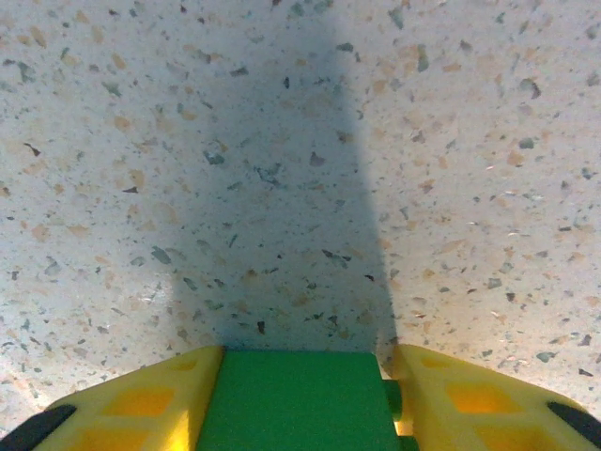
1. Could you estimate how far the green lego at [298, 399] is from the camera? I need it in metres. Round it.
0.08 m
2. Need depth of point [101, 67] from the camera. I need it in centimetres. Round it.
7 cm
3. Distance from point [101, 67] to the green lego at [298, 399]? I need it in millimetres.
78 mm
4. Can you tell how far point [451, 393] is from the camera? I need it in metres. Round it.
0.07 m
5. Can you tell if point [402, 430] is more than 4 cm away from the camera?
yes
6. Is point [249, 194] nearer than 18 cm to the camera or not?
yes
